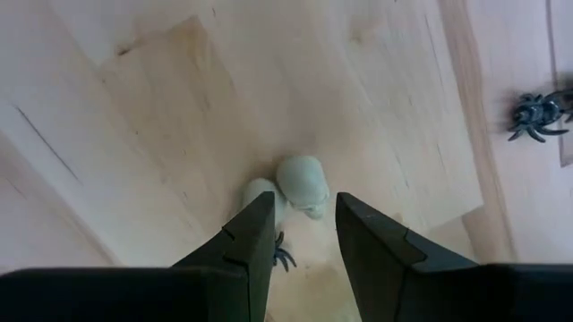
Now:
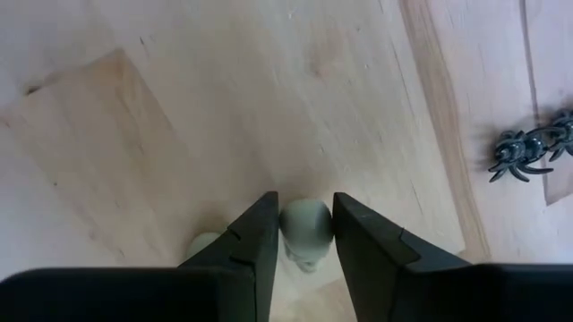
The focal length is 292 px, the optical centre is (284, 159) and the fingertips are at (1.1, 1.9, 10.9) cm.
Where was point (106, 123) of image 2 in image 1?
[180, 81]
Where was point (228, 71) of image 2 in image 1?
[284, 37]
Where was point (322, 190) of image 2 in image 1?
[358, 145]
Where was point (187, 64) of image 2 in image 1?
[250, 31]
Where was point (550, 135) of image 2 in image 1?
[566, 99]
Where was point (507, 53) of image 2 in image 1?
[530, 22]
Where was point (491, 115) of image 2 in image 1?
[511, 80]
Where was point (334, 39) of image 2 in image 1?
[374, 10]
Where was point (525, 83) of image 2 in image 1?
[546, 53]
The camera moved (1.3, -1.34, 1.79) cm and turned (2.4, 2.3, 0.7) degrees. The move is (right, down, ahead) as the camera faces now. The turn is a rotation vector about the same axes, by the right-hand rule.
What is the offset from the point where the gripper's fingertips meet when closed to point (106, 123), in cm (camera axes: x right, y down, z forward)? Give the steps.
Same point in image 1: (180, 81)
Lens distortion: small
Corrected for the turn = (180, 81) rotated by (-2.4, -2.3, -0.7) degrees = (167, 94)
Shift in x = 167 − 106 = 61 px
Pixels from centre = 167 − 284 = -117 px
Depth = (focal length × move right − pixels from centre × move ahead) / shift = (292 × 1.3 − (-117) × 1.79) / 61 = (379.6 − (-209.43)) / 61 = 589.03 / 61 = 9.7 cm
Right of the camera = (x − centre x) × depth / focal length = (106 − 284) × 9.7 / 292 = -5.9 cm
Down from the camera = (y − centre y) × depth / focal length = (123 − 159) × 9.7 / 292 = -1.2 cm
From the fingertips = (right, down, depth) − fingertips = (-5.9, -1.2, 9.7) − (1.1, 1.9, 10.9) = (-7.0, -3.1, -1.2) cm
Would closing now pinch that exact spot? no
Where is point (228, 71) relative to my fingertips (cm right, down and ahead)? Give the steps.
Same point in image 1: (284, 37)
Lens distortion: small
Corrected for the turn = (284, 37) rotated by (-2.4, -2.3, -0.7) degrees = (271, 51)
Shift in x = 271 − 228 = 43 px
Pixels from centre = 271 − 284 = -13 px
Depth = (focal length × move right − pixels from centre × move ahead) / shift = (292 × 1.3 − (-13) × 1.79) / 43 = (379.6 − (-23.27)) / 43 = 402.87 / 43 = 9.4 cm
Right of the camera = (x − centre x) × depth / focal length = (228 − 284) × 9.4 / 292 = -1.8 cm
Down from the camera = (y − centre y) × depth / focal length = (71 − 159) × 9.4 / 292 = -2.8 cm
From the fingertips = (right, down, depth) − fingertips = (-1.8, -2.8, 9.4) − (1.1, 1.9, 10.9) = (-2.9, -4.7, -1.5) cm
Would closing now pinch that exact spot? no
